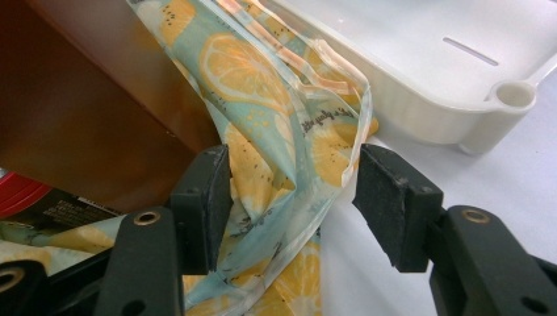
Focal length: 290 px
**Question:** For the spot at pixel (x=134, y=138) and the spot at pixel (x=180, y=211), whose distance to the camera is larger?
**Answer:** the spot at pixel (x=134, y=138)

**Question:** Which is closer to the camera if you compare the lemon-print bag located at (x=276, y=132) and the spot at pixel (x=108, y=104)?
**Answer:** the spot at pixel (x=108, y=104)

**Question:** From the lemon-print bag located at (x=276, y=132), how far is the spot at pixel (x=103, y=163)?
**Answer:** 2.4 in

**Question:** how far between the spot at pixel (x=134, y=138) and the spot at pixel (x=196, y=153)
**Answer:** 0.8 in

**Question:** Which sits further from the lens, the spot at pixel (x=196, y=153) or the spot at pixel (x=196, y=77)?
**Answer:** the spot at pixel (x=196, y=77)

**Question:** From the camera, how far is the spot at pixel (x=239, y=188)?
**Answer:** 3.9 in

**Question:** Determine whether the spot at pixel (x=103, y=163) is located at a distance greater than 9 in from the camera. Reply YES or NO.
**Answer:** NO

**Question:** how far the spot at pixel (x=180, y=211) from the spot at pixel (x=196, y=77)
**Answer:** 2.8 in

